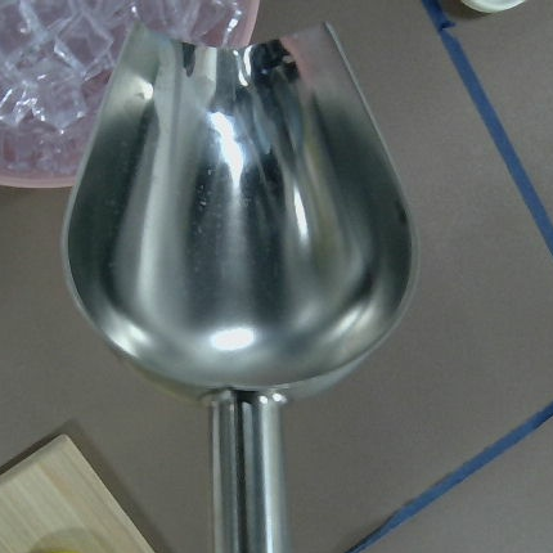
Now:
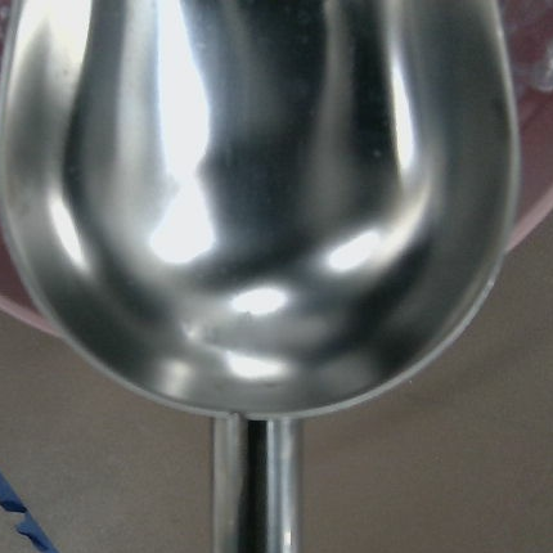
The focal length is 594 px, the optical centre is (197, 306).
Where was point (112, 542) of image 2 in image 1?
out of view
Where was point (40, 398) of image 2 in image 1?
out of view
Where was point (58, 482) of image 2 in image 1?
out of view
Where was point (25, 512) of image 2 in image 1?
out of view
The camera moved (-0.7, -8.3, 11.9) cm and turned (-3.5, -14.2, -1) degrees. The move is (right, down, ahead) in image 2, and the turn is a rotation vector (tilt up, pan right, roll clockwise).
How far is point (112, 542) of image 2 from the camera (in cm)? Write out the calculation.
Same point in image 1: out of view, so can't triangulate
Estimated depth ≈ 26.4 cm
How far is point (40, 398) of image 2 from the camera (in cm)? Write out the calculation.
Same point in image 1: out of view, so can't triangulate
Estimated depth ≈ 25.5 cm
